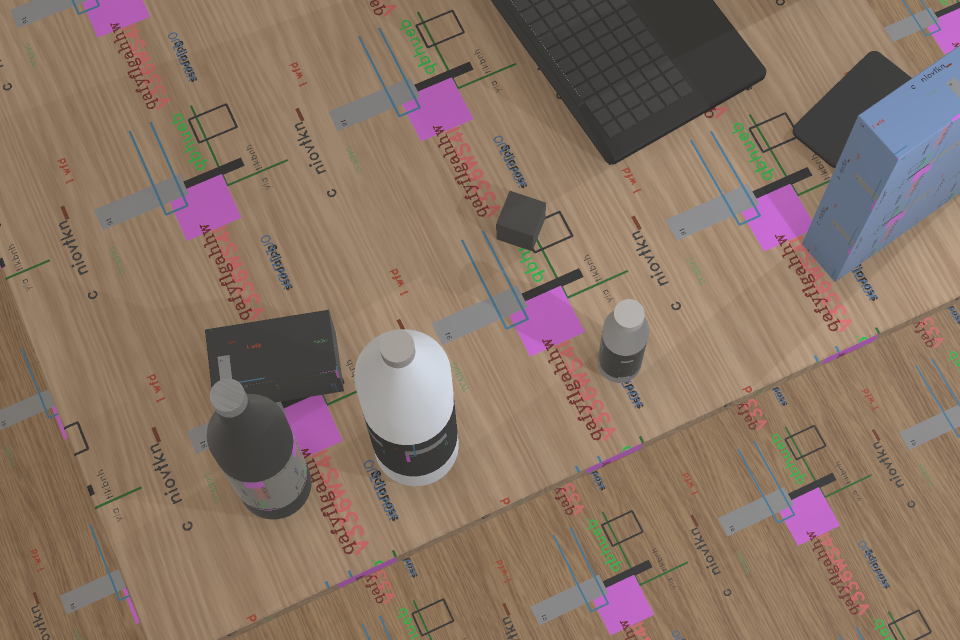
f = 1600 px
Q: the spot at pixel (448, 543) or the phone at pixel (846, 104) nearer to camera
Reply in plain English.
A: The phone at pixel (846, 104) is closest.
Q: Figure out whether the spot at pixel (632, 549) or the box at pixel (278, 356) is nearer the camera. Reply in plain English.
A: The box at pixel (278, 356) is the nearer one.
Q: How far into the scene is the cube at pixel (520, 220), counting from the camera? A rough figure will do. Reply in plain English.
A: 1.7 m.
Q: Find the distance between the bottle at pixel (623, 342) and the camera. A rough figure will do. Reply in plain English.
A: The camera is 1.6 m from the bottle at pixel (623, 342).
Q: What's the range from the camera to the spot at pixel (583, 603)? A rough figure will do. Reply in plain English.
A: Its depth is about 2.3 m.
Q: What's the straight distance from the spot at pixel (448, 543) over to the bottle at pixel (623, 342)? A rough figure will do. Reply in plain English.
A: Straight line: 0.8 m.
